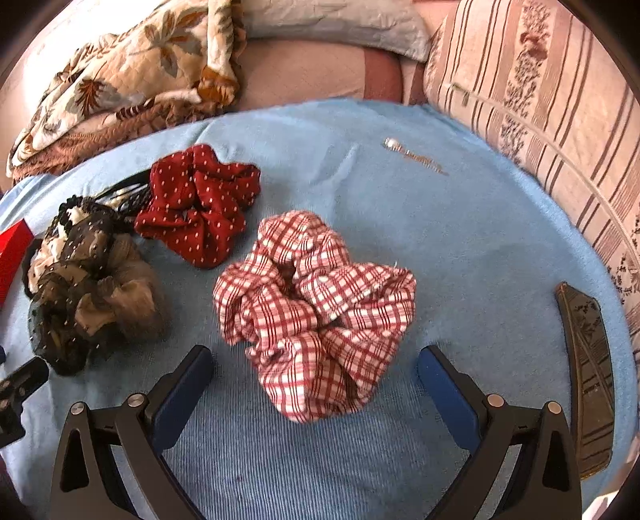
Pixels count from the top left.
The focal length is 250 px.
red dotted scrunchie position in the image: (198, 203)
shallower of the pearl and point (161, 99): pearl
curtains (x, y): not visible
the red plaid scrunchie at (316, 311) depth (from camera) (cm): 9.0
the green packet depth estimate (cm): no green packet in this image
